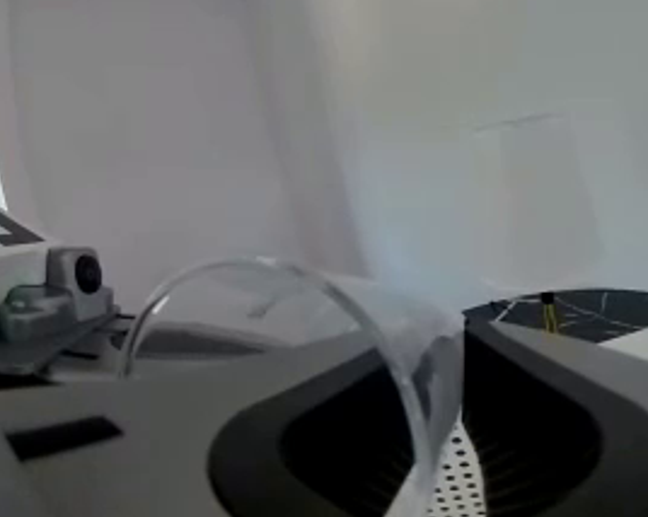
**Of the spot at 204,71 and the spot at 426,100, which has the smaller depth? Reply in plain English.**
Measured from the camera, the closer of the spot at 204,71 and the spot at 426,100 is the spot at 426,100.

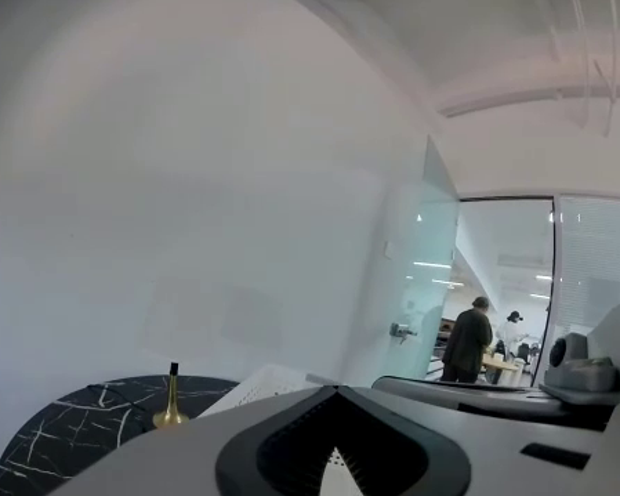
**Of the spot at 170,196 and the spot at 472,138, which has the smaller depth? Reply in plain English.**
Measured from the camera, the closer of the spot at 170,196 and the spot at 472,138 is the spot at 170,196.

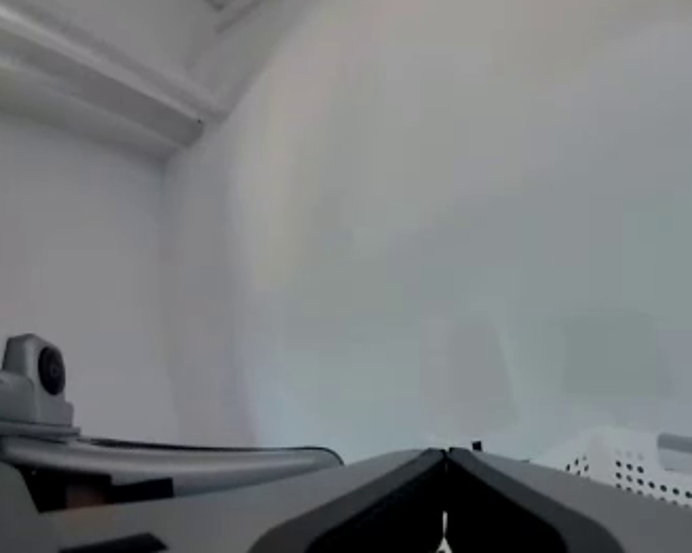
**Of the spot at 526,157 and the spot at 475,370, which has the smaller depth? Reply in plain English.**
Measured from the camera, the closer of the spot at 526,157 and the spot at 475,370 is the spot at 475,370.

